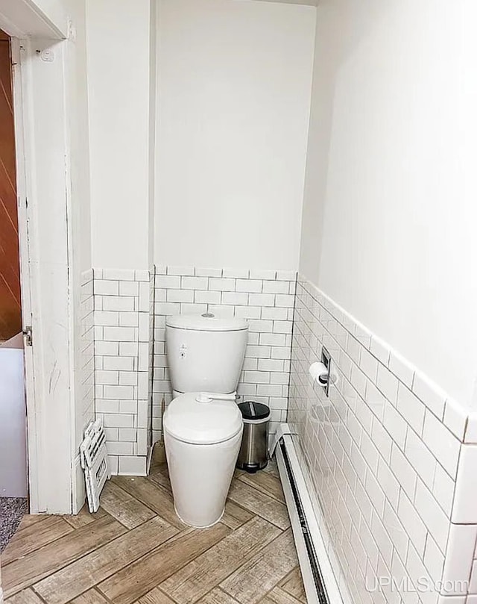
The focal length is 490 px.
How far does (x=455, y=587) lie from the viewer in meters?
0.95

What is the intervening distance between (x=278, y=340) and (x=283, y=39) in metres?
1.51

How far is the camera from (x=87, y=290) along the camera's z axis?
2.26 m

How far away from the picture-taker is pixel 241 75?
2.44 meters

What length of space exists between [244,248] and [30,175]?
1.10 meters

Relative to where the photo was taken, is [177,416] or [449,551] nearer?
[449,551]

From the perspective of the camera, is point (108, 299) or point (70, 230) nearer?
point (70, 230)

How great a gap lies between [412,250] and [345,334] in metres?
0.55

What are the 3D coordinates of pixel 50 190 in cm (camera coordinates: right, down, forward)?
(-74, -44, 194)

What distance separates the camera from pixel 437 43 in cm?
106

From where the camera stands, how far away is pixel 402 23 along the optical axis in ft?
4.13

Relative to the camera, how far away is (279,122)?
8.17 feet

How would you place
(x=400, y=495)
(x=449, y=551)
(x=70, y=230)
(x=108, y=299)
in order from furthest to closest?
(x=108, y=299) → (x=70, y=230) → (x=400, y=495) → (x=449, y=551)

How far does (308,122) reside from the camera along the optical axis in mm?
2488

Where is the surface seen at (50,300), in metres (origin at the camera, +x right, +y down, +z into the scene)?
(-0.77, -0.01, 2.01)

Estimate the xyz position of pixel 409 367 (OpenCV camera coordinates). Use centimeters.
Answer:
(39, 15, 112)

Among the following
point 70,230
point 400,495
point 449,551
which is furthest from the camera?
point 70,230

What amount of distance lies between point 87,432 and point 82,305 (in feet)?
1.99

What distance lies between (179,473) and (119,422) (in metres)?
0.53

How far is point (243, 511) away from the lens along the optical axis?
2.30m

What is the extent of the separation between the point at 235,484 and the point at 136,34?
2.15 meters

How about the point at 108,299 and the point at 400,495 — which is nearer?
the point at 400,495

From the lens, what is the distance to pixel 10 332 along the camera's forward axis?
3.05 meters
